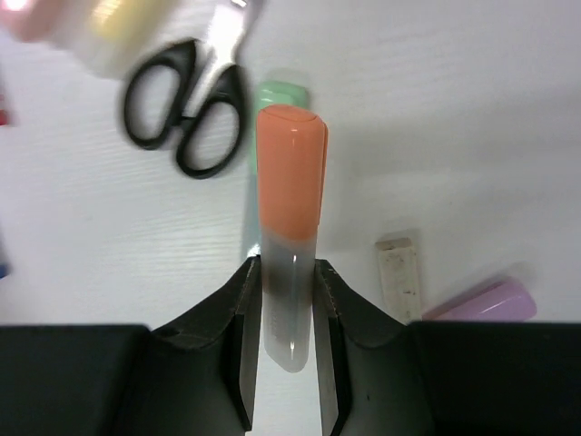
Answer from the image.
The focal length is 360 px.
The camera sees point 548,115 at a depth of 17.2 centimetres.
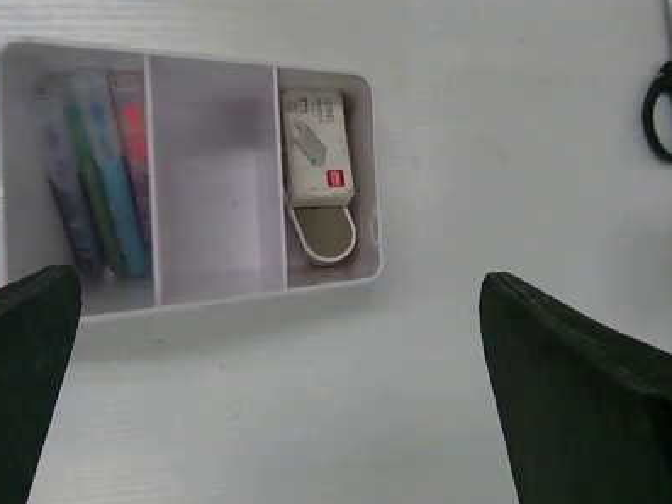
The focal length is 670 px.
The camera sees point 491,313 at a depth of 14.5 centimetres.
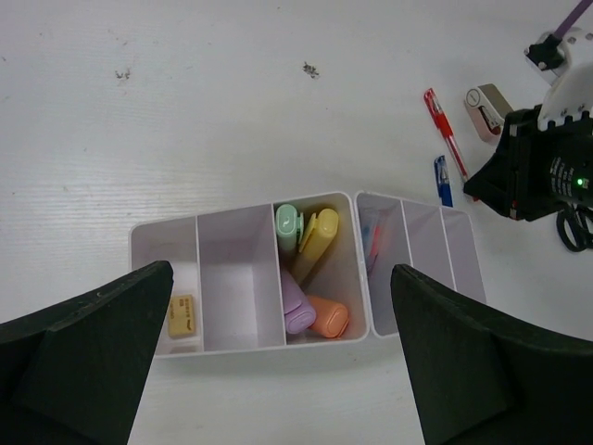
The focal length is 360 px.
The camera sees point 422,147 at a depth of 42.2 centimetres.
